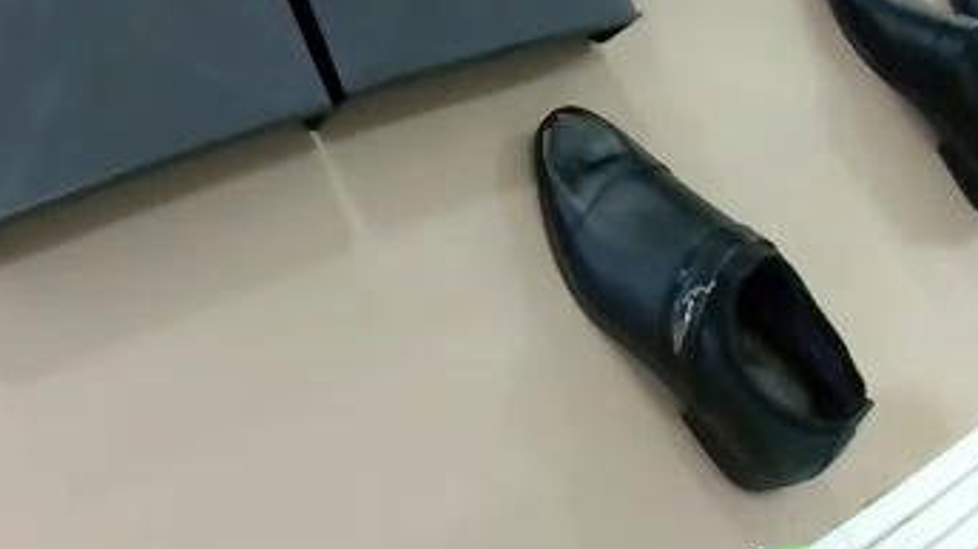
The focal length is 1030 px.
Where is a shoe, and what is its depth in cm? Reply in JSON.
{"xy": [695, 291], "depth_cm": 55.9}
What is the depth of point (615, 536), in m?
0.57
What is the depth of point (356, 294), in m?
0.59
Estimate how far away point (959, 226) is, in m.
0.74
